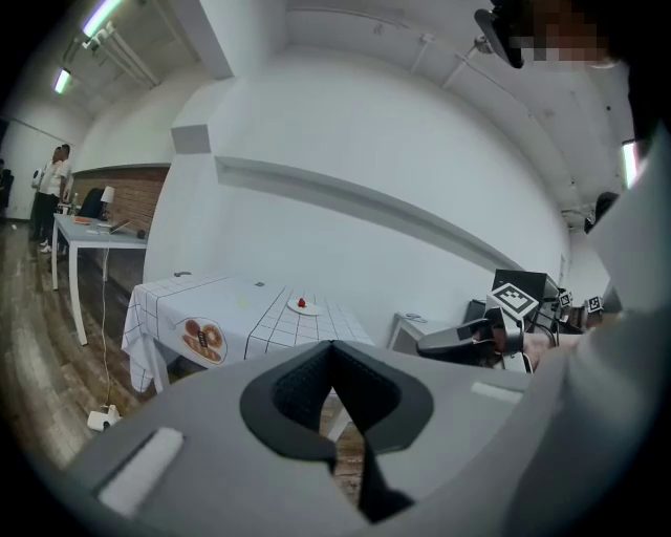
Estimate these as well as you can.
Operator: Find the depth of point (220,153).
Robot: 0.771 metres.
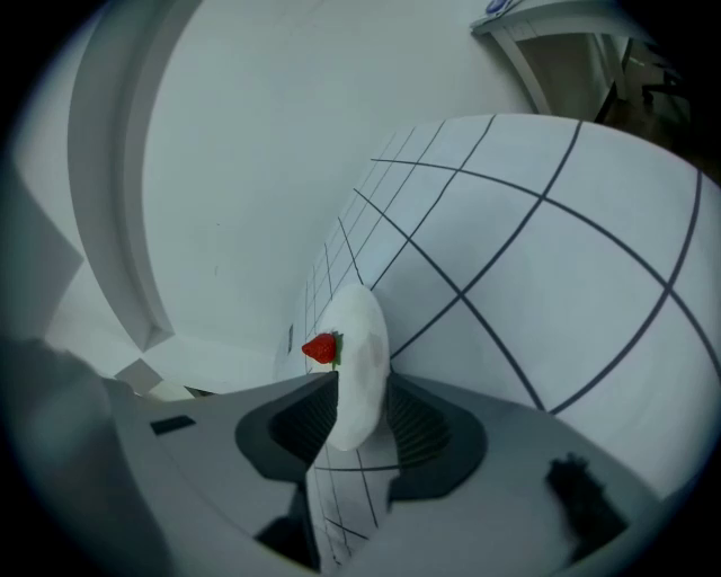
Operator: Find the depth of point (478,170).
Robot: 0.090 metres.
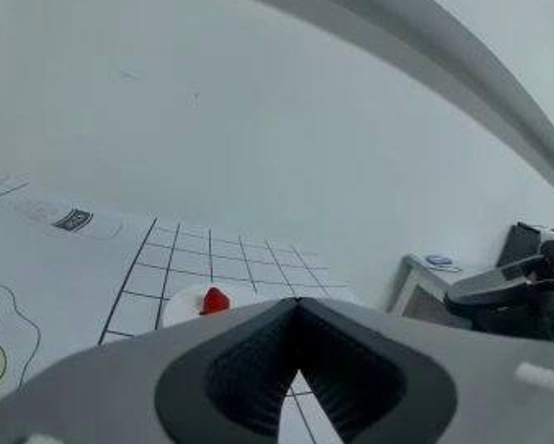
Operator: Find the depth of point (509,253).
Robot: 0.992 metres.
